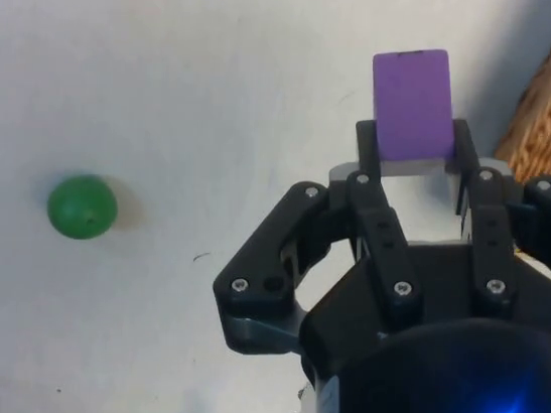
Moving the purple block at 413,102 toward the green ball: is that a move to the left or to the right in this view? left
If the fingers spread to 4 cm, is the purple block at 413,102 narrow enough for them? yep
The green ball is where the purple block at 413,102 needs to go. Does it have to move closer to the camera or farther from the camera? farther
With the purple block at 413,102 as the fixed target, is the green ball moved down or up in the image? up
